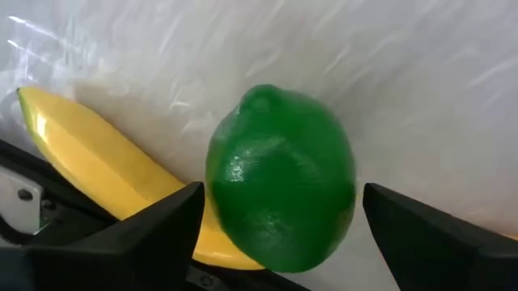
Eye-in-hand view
Would pushing the green lime away from the yellow banana send it rightward in this image? Yes.
If we cropped this photo down to only its right half, would the yellow banana still be in it? No.
